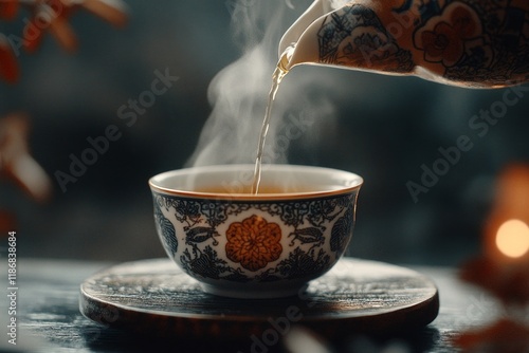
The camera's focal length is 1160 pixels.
Q: Along the optical axis, what's the offset from the round wooden coaster located at column 244, row 318 to point column 237, row 106?
[A] 68.2 centimetres
[B] 140.2 centimetres
[C] 16.1 centimetres
[D] 33.2 centimetres
A: C
Q: The blue and white floral teacup located at column 255, row 224 is how far from the round wooden coaster located at column 244, row 318?
[A] 3.0 centimetres
[B] 4.3 centimetres
A: B
Q: does the camera sit more than 20 centimetres from the blue and white floral teacup located at column 255, row 224
[A] Yes
[B] No
A: A
Q: Measure how far point column 237, row 106 and point column 1, row 167 are from each other.
[A] 29.8 centimetres
[B] 20.7 centimetres
[C] 14.3 centimetres
A: A
